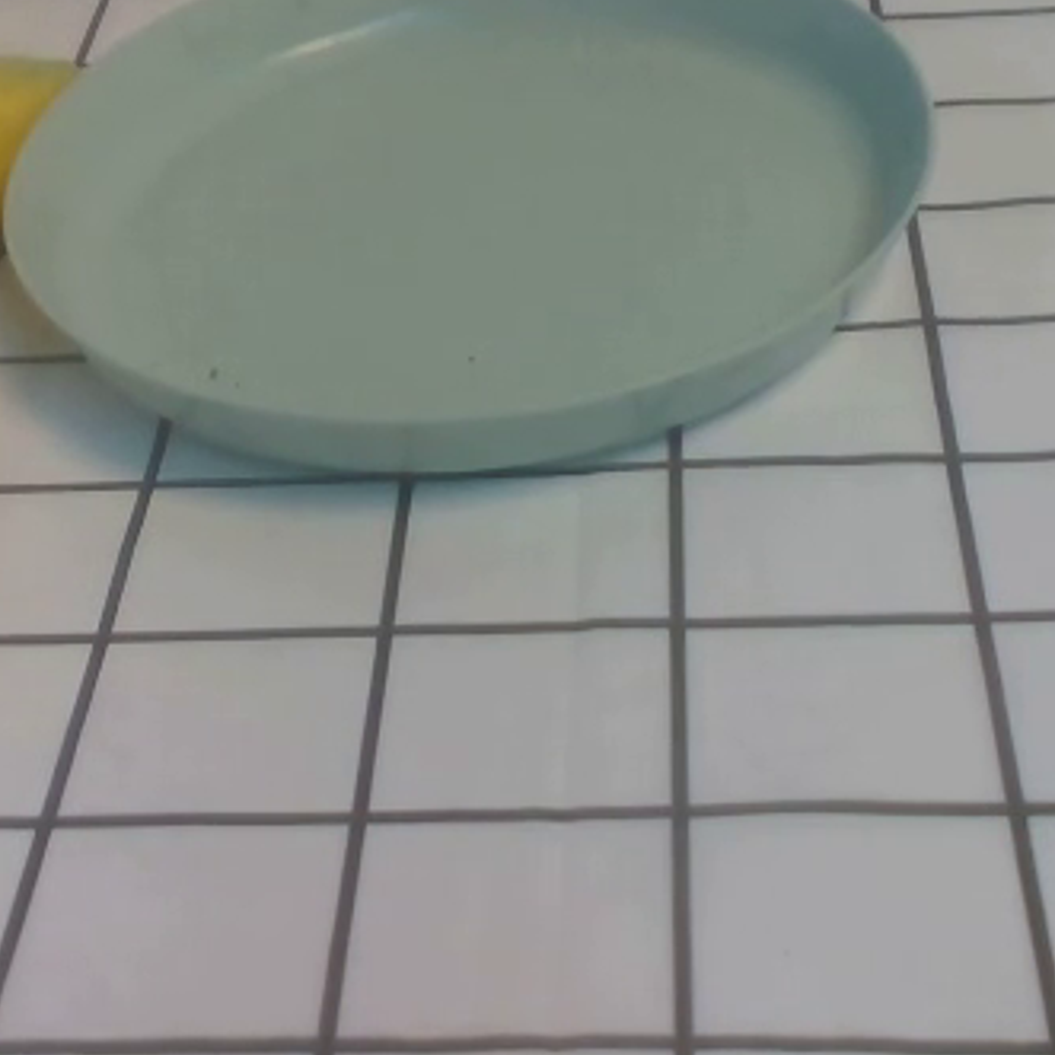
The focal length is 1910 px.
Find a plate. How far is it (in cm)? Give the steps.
Pixel: (473, 199)
Edge pixels: (7, 200), (916, 200)
Apparent size = 916 − 7 = 909 px
Actual size ≈ 17.9 cm
Depth = focal length × actual size / apparent size = 1910 × 17.9 / 909 = 37.6 cm
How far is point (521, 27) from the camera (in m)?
0.455
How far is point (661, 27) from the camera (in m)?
0.445
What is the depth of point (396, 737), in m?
0.300
